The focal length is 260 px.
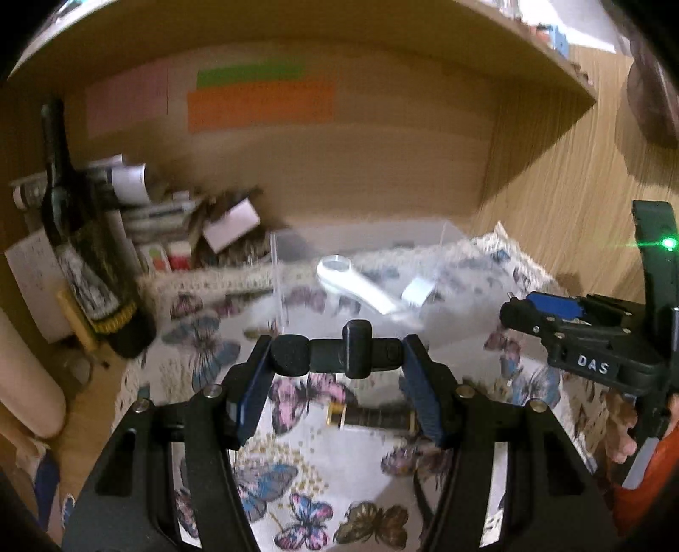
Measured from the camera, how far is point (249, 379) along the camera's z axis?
77 millimetres

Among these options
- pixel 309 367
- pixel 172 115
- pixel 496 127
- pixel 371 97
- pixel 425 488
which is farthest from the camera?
pixel 496 127

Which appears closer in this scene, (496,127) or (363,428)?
(363,428)

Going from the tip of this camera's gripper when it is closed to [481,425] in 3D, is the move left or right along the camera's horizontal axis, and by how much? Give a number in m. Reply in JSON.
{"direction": "right", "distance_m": 0.039}

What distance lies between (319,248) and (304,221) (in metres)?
0.089

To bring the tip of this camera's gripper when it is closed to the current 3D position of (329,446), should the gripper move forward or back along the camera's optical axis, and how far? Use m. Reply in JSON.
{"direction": "forward", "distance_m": 0.049}

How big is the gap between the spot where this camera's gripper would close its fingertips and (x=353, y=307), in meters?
0.186

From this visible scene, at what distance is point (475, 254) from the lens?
42.3 centimetres

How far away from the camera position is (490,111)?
14.19 inches

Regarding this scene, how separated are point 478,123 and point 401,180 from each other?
196mm

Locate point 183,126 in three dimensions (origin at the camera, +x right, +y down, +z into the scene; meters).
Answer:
(-0.213, -0.201, 0.266)

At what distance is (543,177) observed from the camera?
30.9cm

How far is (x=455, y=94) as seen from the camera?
0.333 metres

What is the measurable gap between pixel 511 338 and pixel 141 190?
1.527 feet

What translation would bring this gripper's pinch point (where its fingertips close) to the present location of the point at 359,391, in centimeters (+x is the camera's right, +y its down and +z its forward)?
(1.8, 7.4, 9.3)

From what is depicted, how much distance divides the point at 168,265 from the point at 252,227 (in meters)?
0.116

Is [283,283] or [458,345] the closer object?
[458,345]

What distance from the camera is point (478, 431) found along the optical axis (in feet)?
0.172

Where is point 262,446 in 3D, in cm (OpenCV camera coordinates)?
(-6.3, 14.1, 17.3)

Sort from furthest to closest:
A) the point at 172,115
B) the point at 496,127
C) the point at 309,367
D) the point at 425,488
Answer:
the point at 496,127
the point at 172,115
the point at 425,488
the point at 309,367

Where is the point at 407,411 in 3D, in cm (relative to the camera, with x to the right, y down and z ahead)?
(5.9, 12.0, 20.0)

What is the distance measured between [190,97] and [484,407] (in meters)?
0.409

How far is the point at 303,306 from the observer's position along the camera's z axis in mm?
313

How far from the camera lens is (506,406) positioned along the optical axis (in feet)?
0.205

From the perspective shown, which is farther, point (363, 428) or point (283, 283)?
point (283, 283)

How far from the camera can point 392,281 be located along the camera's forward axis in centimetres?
36.4

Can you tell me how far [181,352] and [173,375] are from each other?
0.093ft
